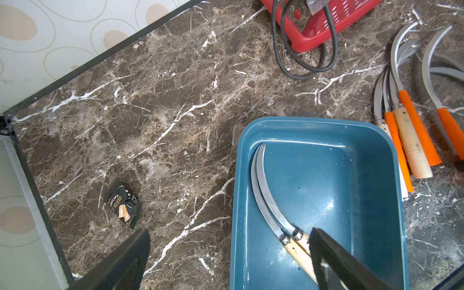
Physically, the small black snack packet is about 77 mm in length.
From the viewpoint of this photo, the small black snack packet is 297 mm away.
